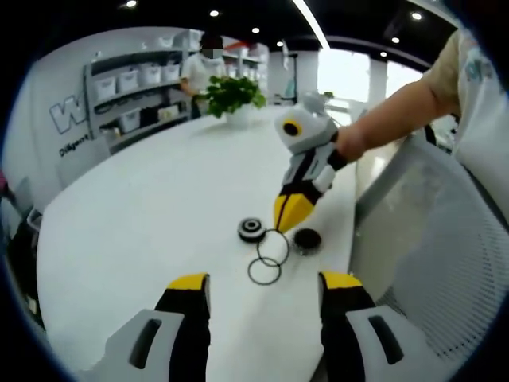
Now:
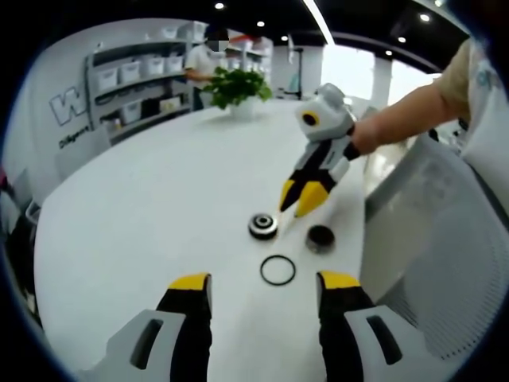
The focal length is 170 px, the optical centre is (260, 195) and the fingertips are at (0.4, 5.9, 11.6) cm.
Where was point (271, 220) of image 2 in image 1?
[259, 224]
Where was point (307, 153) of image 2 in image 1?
[293, 167]
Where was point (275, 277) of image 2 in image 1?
[261, 277]
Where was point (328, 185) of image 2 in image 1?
[312, 196]
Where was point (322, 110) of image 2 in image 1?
[303, 118]
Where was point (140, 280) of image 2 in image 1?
[139, 284]
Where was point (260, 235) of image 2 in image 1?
[248, 239]
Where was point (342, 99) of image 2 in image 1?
[323, 105]
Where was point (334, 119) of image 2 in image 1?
[316, 127]
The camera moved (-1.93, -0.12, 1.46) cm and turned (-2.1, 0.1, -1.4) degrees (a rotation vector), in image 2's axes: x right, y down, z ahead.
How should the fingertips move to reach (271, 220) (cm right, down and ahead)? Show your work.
In image 1: (259, 224)
Lens distortion: small
Corrected for the turn = (259, 224) rotated by (2.1, -0.1, 1.4) degrees = (258, 218)
Parallax in x = 258 − 271 = -13 px
Pixels from centre = 258 − 260 = -2 px
Depth = (focal length × move right − pixels from centre × move ahead) / parallax = (170 × (-1.93) − (-2) × 1.46) / (-13) = (-328.1 − (-2.92)) / (-13) = -325.18 / (-13) = 25.0 cm
Right of the camera = (x − centre x) × depth / focal length = (271 − 260) × 25.0 / 170 = 1.6 cm
Down from the camera = (y − centre y) × depth / focal length = (220 − 195) × 25.0 / 170 = 3.7 cm
From the fingertips = (right, down, depth) − fingertips = (1.6, 3.7, 25.0) − (0.4, 5.9, 11.6) = (1.2, -2.2, 13.4) cm
Between the fingers? no
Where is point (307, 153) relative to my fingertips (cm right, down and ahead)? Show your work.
In image 1: (293, 167)
Lens distortion: too large to triangulate
Depth ≈ 26.2 cm
Right of the camera ≈ 7.6 cm
Down from the camera ≈ -6.7 cm
From the fingertips = (right, down, depth) − fingertips = (7.6, -6.7, 26.2) − (0.4, 5.9, 11.6) = (7.2, -12.6, 14.6) cm
Between the fingers? no
